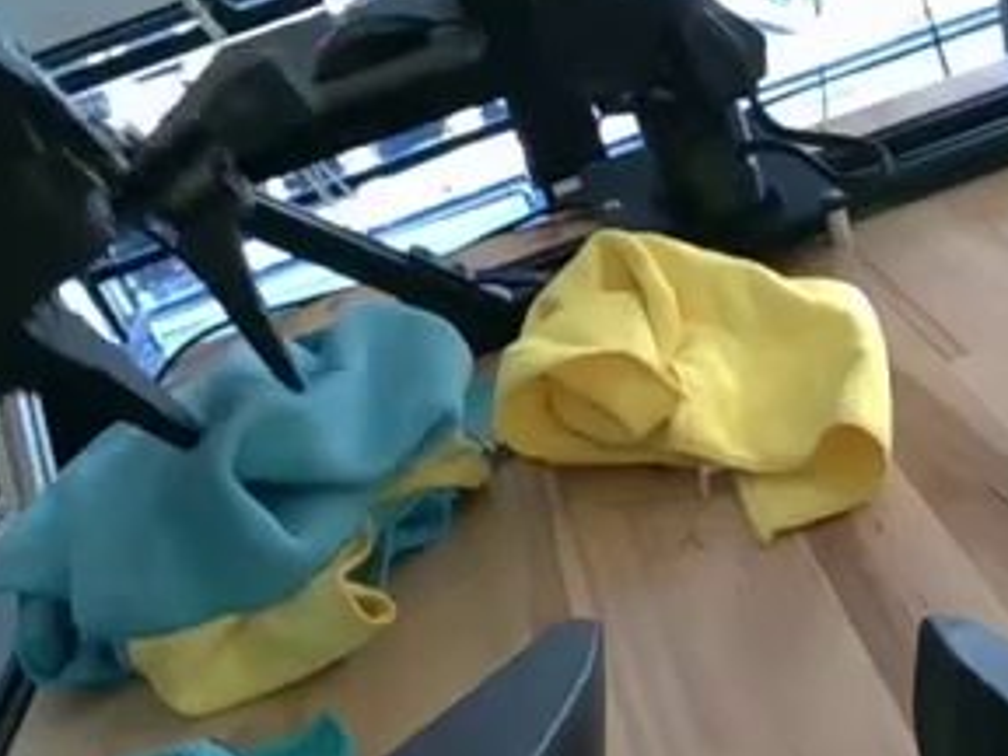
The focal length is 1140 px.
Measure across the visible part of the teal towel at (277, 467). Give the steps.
Real span ≈ 20.6 cm
Edges: (19, 618), (469, 355)
Span in pixels = √((469 - 19)² + (618 - 355)²) = 521 px
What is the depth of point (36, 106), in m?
0.33
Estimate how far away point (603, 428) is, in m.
0.46
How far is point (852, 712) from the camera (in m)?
0.33
